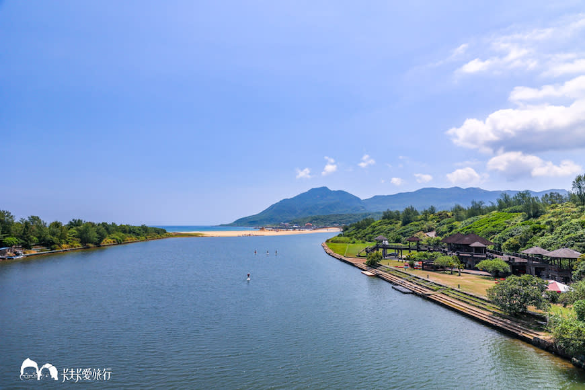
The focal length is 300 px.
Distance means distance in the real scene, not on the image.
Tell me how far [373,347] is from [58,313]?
111 feet

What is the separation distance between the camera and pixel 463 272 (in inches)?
2085

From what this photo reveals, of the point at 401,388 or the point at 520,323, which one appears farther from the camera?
the point at 520,323

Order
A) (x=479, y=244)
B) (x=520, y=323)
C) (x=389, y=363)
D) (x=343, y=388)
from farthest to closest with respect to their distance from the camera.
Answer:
(x=479, y=244), (x=520, y=323), (x=389, y=363), (x=343, y=388)

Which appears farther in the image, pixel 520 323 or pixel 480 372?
pixel 520 323

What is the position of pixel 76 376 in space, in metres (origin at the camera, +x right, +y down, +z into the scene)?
(-14.71, 12.33, 20.22)

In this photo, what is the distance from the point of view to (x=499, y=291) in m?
28.8

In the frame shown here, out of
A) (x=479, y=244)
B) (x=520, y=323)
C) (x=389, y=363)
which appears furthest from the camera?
(x=479, y=244)

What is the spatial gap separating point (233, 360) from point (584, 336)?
24433mm

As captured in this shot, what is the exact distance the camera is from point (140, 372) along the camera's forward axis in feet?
66.9

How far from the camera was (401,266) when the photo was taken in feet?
203

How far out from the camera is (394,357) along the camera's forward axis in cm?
2286

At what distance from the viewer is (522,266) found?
46.4m

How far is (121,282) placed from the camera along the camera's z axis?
164 feet

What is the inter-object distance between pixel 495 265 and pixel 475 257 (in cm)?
1112

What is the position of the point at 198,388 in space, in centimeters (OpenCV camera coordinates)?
(-583, 1198, 1834)

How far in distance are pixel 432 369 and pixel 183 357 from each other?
60.0 feet

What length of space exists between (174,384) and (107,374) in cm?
548

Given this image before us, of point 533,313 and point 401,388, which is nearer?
point 401,388

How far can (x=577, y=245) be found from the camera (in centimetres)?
4338

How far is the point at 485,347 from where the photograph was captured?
79.9 feet

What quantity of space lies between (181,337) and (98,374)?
7.05 metres

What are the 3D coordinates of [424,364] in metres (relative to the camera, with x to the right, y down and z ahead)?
(9.68, 12.44, 21.77)
